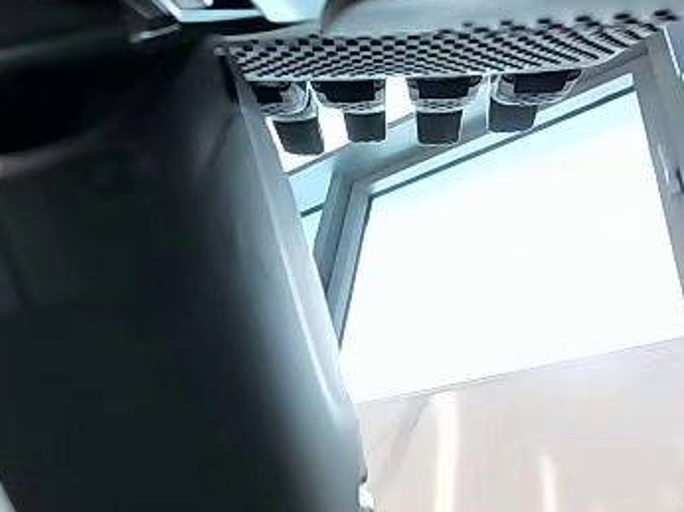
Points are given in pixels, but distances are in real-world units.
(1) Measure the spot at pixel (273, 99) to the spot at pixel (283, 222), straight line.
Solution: They're about 2.2 inches apart.
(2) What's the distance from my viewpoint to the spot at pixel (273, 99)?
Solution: Approximately 4.6 inches.
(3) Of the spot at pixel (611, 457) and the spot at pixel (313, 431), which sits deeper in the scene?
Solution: I think the spot at pixel (611, 457).
